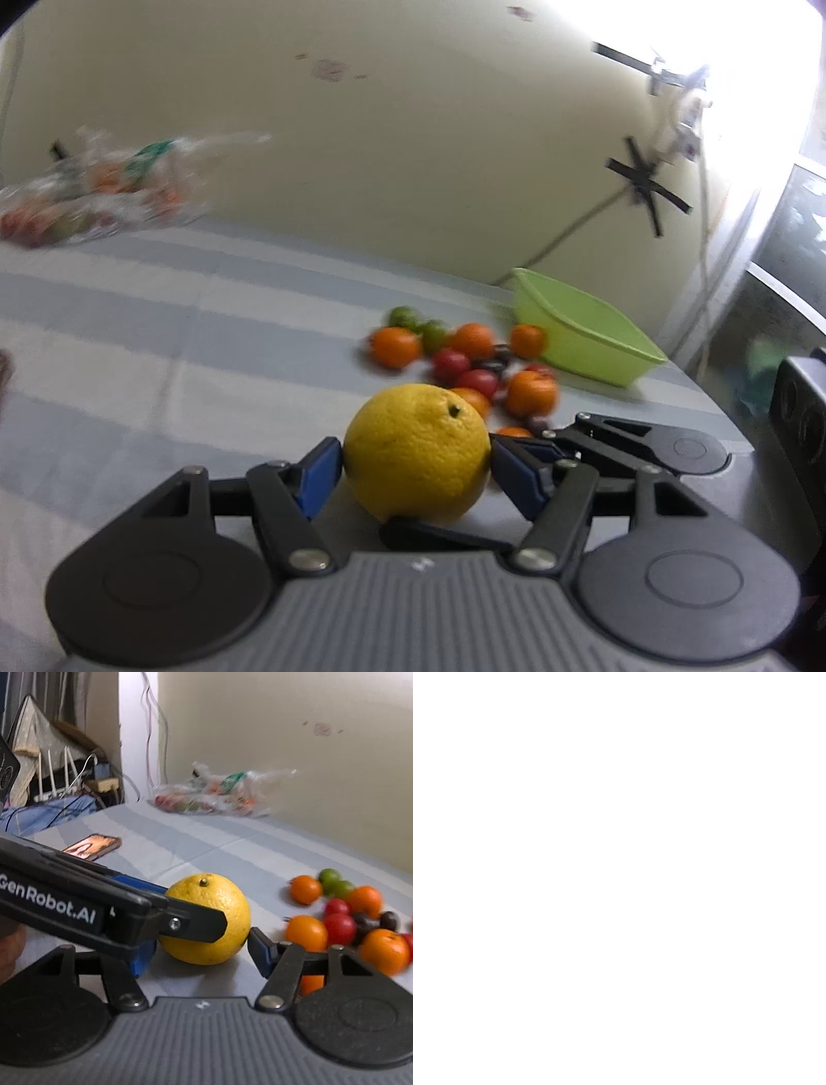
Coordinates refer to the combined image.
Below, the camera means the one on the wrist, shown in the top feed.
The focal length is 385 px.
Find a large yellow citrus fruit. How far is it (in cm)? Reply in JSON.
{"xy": [419, 455], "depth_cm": 12.7}
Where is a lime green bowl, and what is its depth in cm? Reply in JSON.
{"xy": [584, 331], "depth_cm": 34.0}
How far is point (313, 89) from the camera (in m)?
0.363
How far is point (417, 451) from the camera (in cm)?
12.8
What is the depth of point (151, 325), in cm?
21.9
